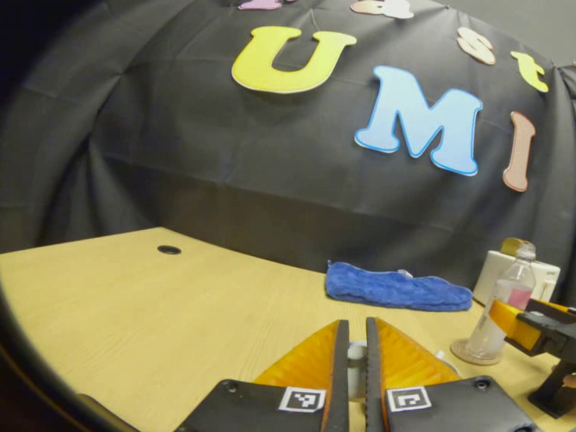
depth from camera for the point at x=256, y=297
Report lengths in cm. about 41.1 cm
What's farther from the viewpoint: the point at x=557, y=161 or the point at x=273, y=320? the point at x=557, y=161
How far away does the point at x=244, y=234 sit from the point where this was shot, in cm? about 67.0 cm
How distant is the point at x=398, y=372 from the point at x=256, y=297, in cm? about 36.4 cm
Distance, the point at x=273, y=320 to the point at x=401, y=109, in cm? about 69.5 cm
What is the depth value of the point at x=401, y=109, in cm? about 61.2 cm
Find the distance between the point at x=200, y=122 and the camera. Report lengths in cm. about 66.7 cm
